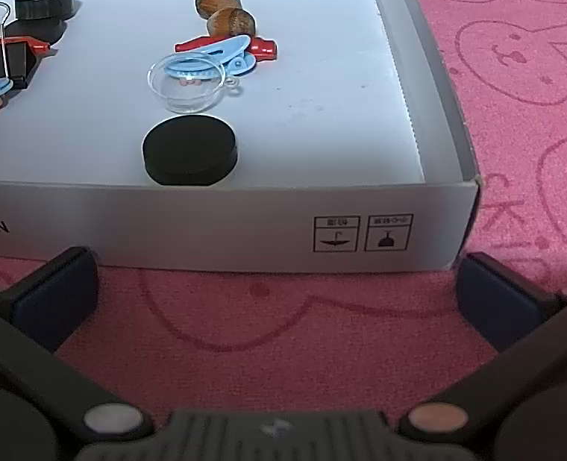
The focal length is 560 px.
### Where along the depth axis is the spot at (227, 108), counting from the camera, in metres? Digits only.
0.22

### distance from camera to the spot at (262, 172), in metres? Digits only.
0.19

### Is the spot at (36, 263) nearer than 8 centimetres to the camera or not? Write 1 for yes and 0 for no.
0

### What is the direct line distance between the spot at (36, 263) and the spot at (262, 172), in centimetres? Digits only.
8

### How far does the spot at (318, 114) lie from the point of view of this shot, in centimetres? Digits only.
21

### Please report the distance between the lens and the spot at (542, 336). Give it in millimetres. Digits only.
73

